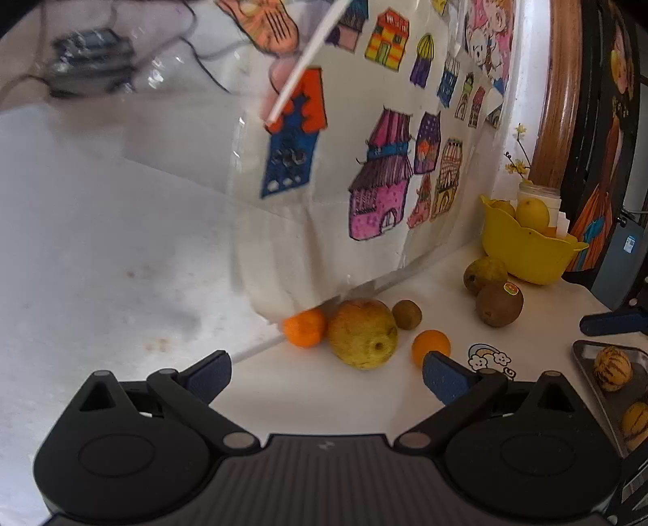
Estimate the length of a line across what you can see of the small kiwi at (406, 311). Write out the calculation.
Actual span ≈ 3.0 cm
Edge pixels: (402, 299), (413, 329)
Span in pixels = √((413 - 402)² + (329 - 299)²) = 32 px
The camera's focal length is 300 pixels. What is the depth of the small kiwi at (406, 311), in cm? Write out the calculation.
Depth = focal length · actual span / span in pixels = 300 · 3.0 / 32 = 28.1 cm
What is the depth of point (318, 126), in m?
0.164
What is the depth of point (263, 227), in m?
0.170
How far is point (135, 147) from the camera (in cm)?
10.1
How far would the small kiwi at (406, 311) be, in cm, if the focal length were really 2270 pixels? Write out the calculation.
Depth = focal length · actual span / span in pixels = 2270 · 3.0 / 32 = 212.8 cm
